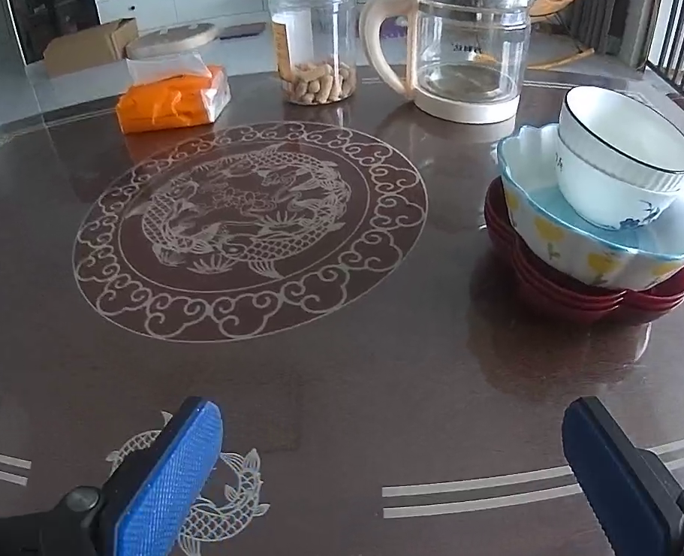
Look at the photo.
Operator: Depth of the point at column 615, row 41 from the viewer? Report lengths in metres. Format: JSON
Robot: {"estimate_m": 1.997}
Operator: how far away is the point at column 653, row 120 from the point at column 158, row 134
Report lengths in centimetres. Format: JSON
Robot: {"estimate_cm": 57.1}
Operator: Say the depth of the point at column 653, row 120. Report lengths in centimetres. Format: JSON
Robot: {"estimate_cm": 29.8}
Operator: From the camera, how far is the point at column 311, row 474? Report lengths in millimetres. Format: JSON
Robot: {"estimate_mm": 256}
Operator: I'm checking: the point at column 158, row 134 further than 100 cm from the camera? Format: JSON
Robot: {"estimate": false}
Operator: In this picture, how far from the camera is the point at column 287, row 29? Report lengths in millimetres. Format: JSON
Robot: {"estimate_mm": 508}
